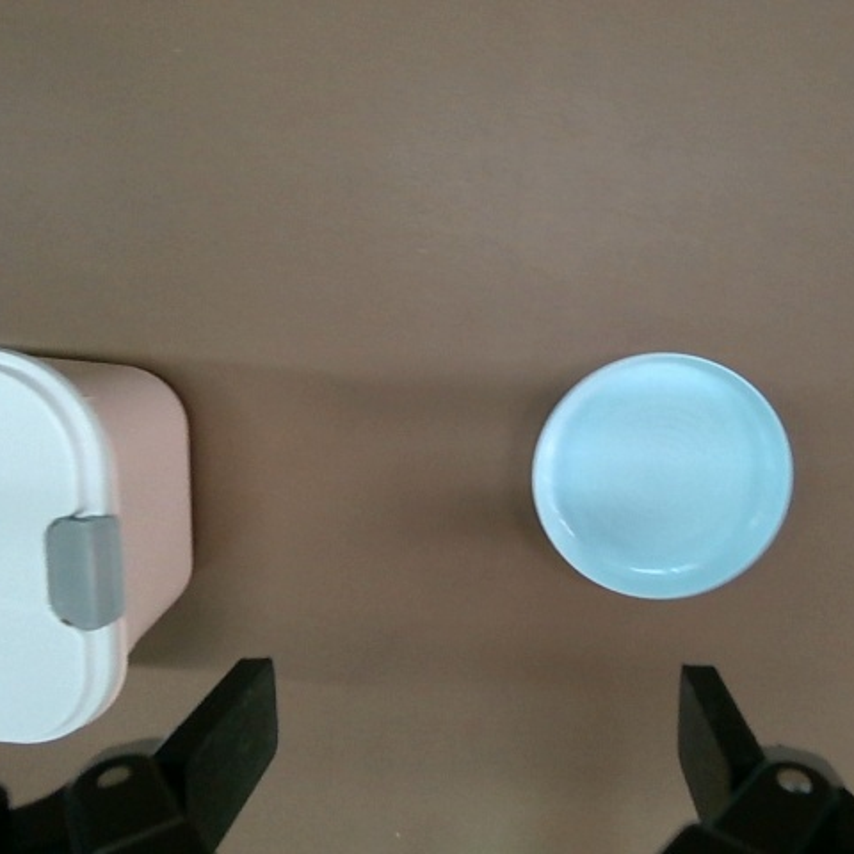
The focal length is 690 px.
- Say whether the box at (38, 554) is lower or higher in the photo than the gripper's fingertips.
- The box at (38, 554) is higher in the photo.
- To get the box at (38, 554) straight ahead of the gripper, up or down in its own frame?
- To aim directly at the box at (38, 554), the end effector must shift, in its own frame, down.
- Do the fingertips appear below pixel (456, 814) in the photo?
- No.
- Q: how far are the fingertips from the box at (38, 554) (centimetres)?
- The straight-line distance between the gripper tips and the box at (38, 554) is 33.7 centimetres.
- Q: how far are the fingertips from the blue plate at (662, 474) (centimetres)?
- The straight-line distance between the gripper tips and the blue plate at (662, 474) is 36.5 centimetres.
